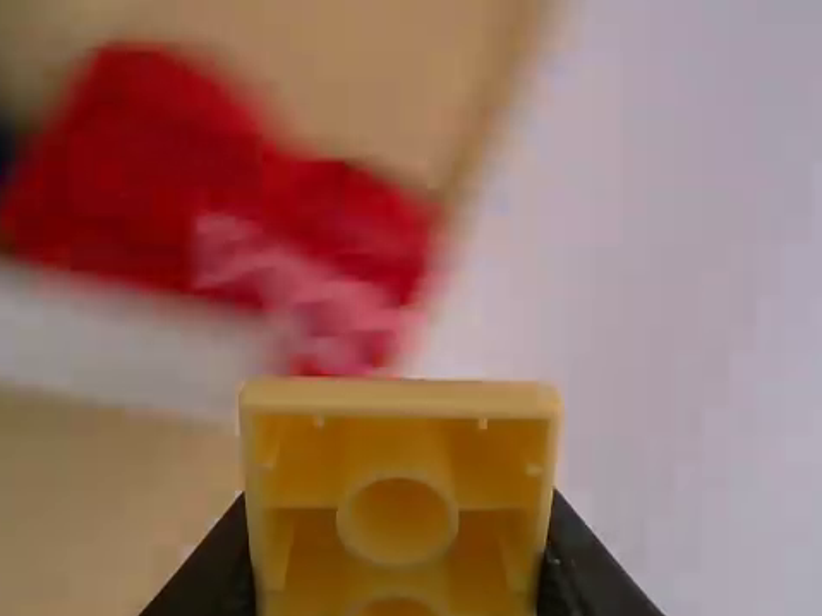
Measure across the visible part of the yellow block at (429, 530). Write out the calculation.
Physical size ≈ 3.4 cm
Edge pixels: (247, 530), (546, 530)
Apparent size = 546 - 247 = 299 px
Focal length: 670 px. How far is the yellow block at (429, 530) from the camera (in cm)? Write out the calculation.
Distance = focal length × physical size / apparent size = 670 × 3.4 / 299 = 7.6 cm
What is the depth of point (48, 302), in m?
0.156
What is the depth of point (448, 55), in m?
0.188
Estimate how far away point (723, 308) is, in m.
0.231
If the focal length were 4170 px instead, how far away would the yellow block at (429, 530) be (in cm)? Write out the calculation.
Distance = focal length × physical size / apparent size = 4170 × 3.4 / 299 = 47.4 cm
